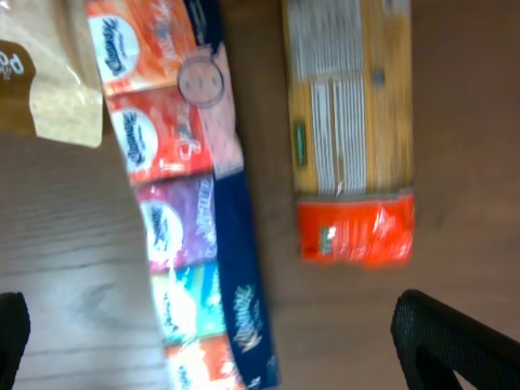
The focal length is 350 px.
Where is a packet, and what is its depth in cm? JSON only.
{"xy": [348, 43], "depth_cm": 22.0}
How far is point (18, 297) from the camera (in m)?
0.08
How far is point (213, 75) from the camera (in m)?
0.20
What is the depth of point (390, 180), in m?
0.23
